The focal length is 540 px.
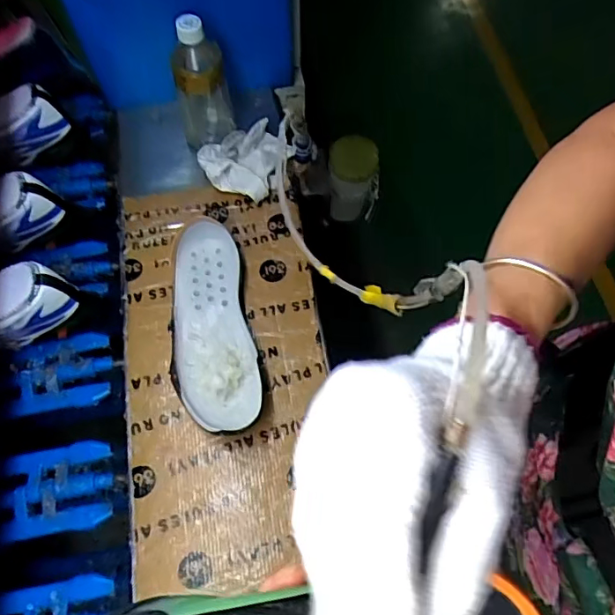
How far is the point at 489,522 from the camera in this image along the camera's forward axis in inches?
7.74

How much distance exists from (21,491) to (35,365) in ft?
0.484

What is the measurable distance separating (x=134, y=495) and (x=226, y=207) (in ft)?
1.199

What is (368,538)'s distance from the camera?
0.183m

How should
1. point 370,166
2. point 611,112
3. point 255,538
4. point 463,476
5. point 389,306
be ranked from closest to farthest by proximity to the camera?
point 463,476, point 611,112, point 389,306, point 255,538, point 370,166

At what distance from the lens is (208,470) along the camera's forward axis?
0.573 metres

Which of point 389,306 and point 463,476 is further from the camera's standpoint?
point 389,306

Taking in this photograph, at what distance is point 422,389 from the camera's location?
0.633 feet

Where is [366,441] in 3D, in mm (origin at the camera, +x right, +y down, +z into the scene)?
(21, 48, 193)

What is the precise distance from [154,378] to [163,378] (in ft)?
0.034

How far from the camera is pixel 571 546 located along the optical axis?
0.324 m

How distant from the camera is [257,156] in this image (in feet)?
2.326

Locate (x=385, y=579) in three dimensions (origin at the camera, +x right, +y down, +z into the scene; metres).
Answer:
(0.026, 0.090, 0.178)

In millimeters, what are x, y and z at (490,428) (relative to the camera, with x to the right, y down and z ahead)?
(70, 46, 206)

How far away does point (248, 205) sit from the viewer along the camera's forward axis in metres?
0.701

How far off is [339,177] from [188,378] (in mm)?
374

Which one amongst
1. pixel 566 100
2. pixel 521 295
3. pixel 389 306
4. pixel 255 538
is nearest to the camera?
pixel 521 295

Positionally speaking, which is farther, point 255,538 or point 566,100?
point 566,100

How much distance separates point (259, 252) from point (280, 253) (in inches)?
1.05

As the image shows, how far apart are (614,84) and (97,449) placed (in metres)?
1.115

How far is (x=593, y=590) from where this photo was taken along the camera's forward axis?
30.9 cm

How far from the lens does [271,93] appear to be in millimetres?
776

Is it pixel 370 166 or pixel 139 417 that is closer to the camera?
pixel 139 417
